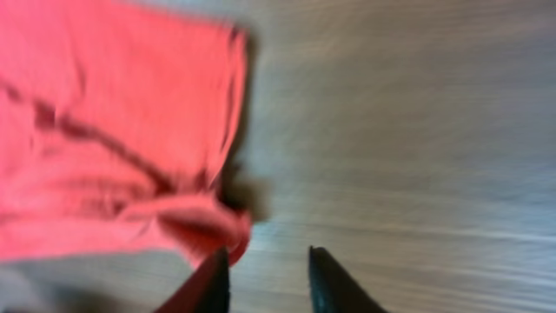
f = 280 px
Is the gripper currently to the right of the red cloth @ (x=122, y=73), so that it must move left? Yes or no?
Yes.
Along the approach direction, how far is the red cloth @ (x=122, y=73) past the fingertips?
176mm.
